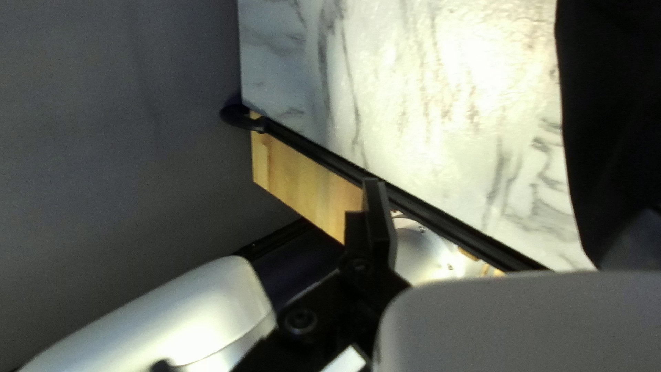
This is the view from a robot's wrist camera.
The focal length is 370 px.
[request] From the camera, how far is point (271, 243)? A rough figure will do. Don't use digits.
[reply] Ninety-two centimetres
[request] In three-dimensional space, how far apart are point (509, 95) and point (130, 139)? A rough figure will do. Don't use digits.
[reply] Fifty-three centimetres
[request] Of point (509, 95) and point (156, 195), which one is farther from the camera?
[reply] Point (156, 195)
